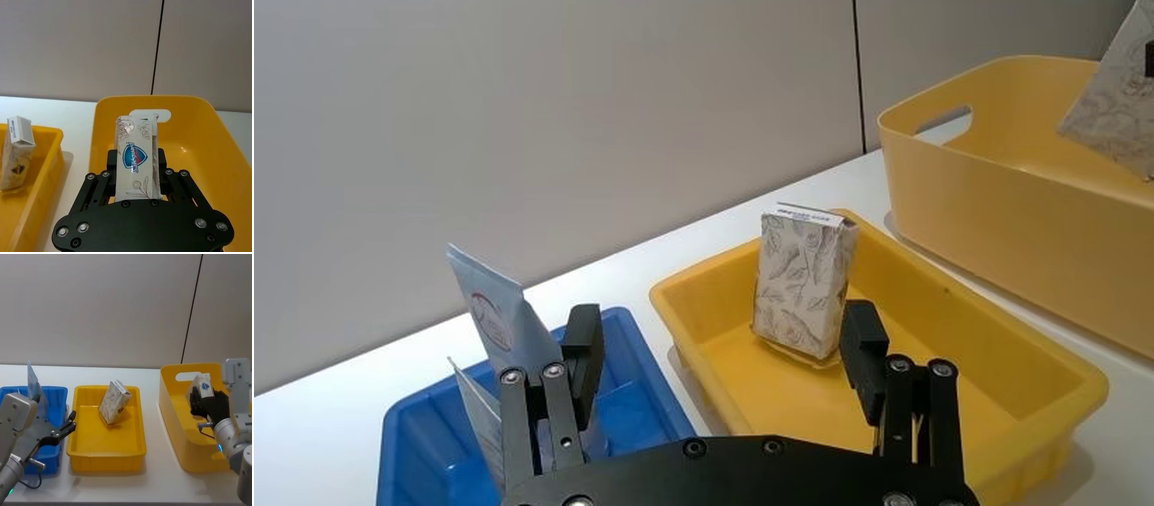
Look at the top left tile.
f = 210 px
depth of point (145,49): 44.2 centimetres
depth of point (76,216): 11.1 centimetres
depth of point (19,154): 29.9 centimetres
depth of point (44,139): 36.7 centimetres
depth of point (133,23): 40.8 centimetres
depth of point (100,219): 10.8 centimetres
